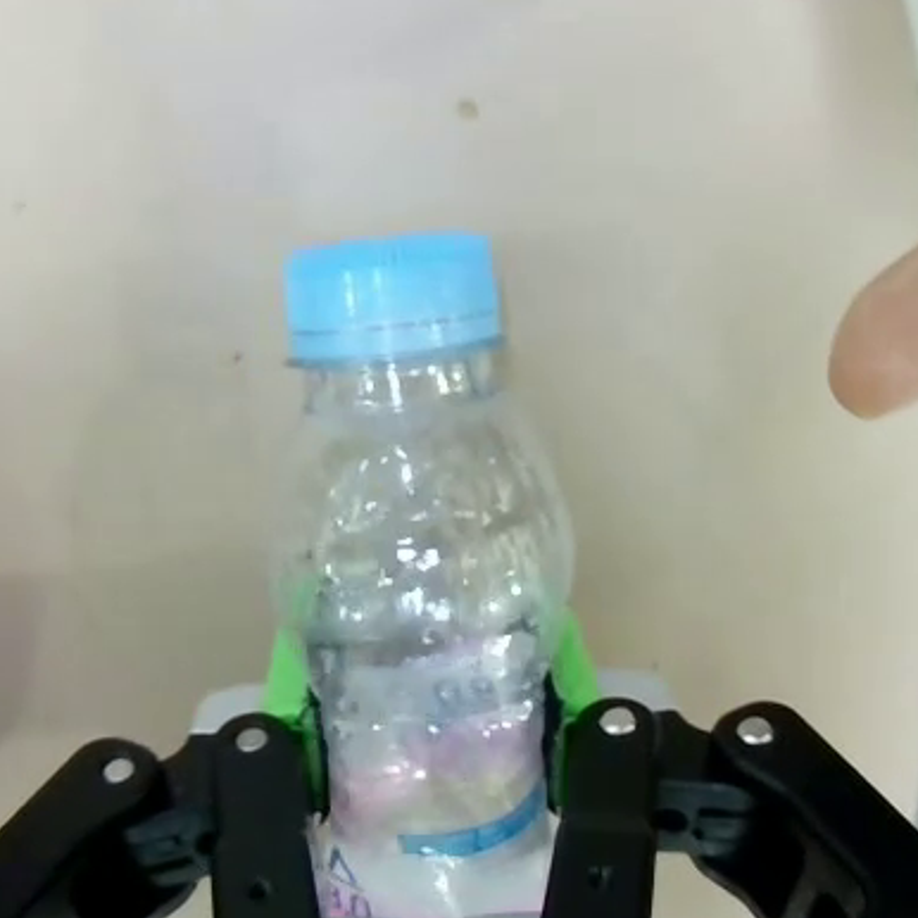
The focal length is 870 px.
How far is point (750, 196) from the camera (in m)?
0.152
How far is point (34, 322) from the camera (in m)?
0.157
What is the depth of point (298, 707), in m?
0.112
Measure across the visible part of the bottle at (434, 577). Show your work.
Real span ≈ 4.1 cm
Opposite edges: (274, 577), (571, 577)
Span in the image = 571 - 274 = 297 px
